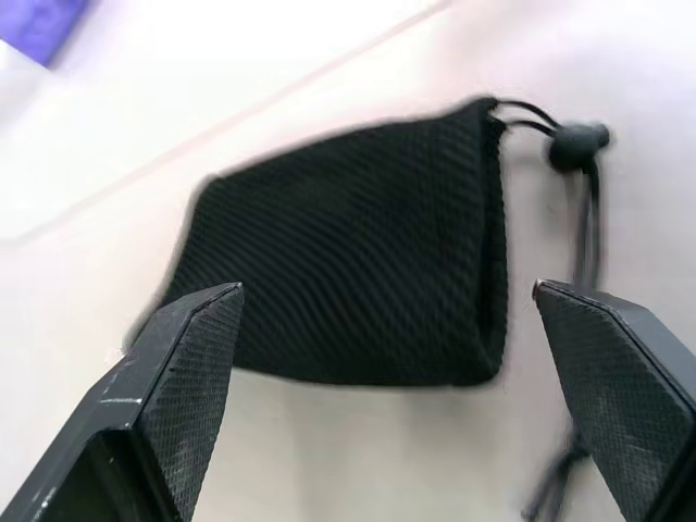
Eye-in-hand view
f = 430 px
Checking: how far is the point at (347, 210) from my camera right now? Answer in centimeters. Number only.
15.0
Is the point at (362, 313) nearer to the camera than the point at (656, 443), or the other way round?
point at (656, 443)
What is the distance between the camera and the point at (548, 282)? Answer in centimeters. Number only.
10.0
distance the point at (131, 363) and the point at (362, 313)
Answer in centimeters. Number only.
7.4
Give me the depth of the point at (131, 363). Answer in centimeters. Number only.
6.6
